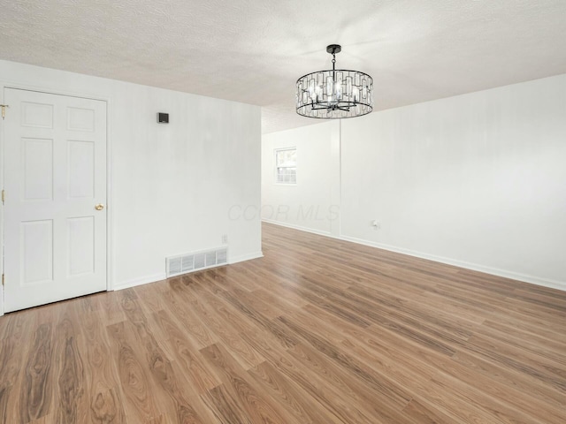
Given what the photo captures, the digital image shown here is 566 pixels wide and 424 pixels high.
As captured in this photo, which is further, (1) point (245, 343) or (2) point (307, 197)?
(2) point (307, 197)

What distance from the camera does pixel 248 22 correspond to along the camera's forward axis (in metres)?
2.11

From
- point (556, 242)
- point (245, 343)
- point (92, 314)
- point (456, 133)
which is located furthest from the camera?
point (456, 133)

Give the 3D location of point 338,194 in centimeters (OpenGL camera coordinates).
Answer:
(116, 36, -598)

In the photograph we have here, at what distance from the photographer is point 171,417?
5.19 feet

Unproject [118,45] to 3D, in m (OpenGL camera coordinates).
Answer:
(-1.41, 1.44, -2.45)

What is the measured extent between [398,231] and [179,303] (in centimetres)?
373

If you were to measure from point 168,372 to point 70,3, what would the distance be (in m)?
2.55

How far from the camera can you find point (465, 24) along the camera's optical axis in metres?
2.13

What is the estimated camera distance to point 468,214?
4.10 m

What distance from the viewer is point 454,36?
2.32 meters

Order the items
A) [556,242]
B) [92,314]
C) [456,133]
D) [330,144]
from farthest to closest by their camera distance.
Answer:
[330,144] > [456,133] > [556,242] > [92,314]

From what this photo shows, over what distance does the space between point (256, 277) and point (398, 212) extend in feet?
9.12

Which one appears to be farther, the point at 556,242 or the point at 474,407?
the point at 556,242

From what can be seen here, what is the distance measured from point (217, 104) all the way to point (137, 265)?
243 centimetres

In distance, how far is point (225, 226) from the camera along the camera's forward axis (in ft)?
14.2

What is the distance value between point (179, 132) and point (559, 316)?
15.2ft

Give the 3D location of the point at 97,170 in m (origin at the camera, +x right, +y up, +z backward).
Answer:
(-2.09, 0.46, -3.21)

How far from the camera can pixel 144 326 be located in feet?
8.33

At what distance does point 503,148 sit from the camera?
3729mm

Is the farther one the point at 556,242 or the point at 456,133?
the point at 456,133

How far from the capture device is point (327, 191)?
6.25 meters

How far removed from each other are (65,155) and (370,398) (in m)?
3.56
